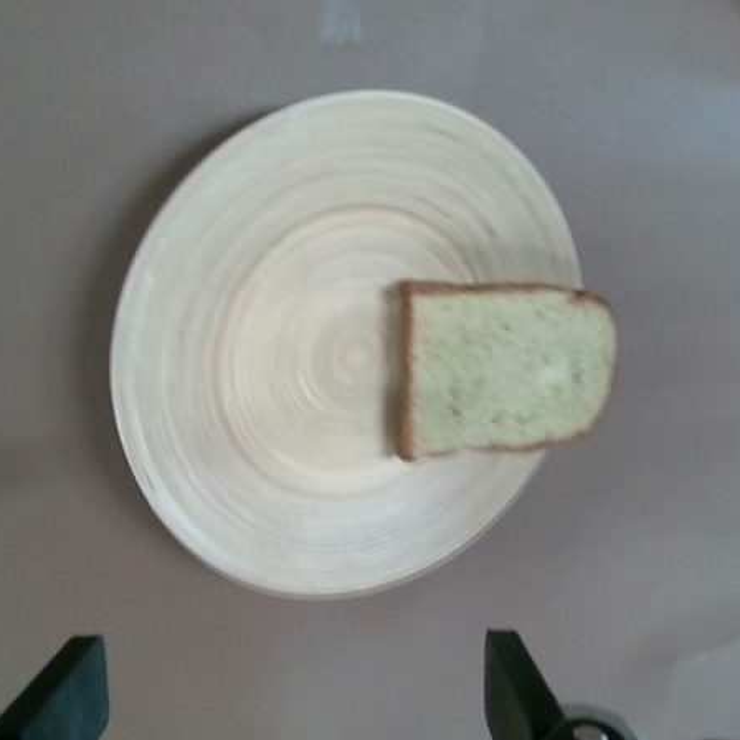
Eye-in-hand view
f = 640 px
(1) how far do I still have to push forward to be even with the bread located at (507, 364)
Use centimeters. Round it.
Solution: It's 25 cm.
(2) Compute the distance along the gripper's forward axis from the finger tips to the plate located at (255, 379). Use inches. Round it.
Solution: Something like 8 in.
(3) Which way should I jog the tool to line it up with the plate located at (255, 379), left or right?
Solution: I'd say left.
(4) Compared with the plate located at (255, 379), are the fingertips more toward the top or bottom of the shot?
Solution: The fingertips are closer to the bottom edge than the plate located at (255, 379).
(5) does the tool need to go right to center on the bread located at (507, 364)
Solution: yes
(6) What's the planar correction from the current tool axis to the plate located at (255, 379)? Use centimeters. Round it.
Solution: It's 4 cm left and 6 cm up.
